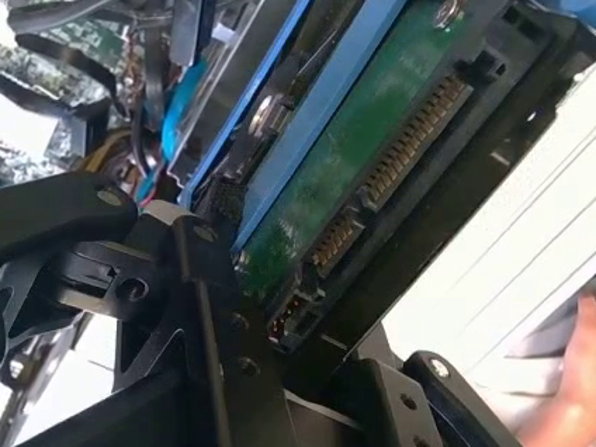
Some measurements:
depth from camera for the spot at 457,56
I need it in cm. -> 9.1 centimeters, roughly.
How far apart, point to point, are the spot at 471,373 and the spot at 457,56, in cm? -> Around 47.9 centimeters, point to point.
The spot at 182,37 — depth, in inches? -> About 5.9 inches from the camera.
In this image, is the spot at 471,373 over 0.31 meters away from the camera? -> yes
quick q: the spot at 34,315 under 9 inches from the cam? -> yes
